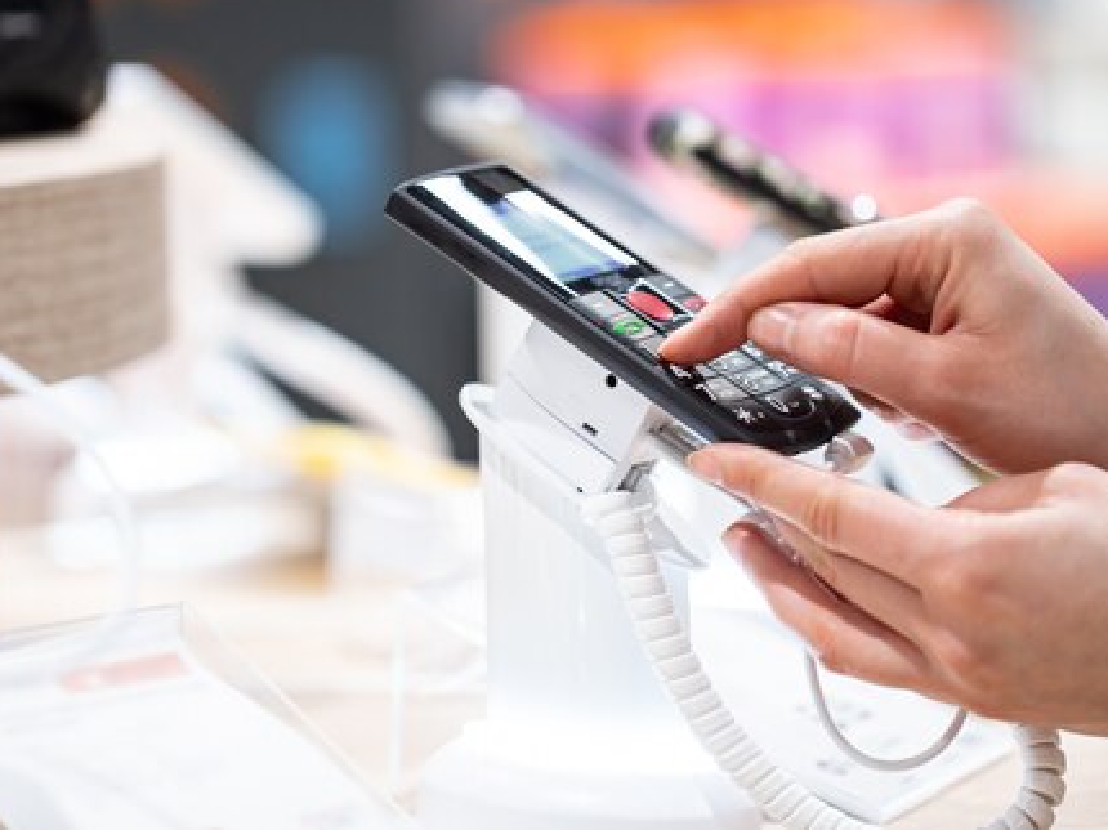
Quick one: depth of the black mobile phone at (614, 305)?
Approximately 83.9 centimeters.
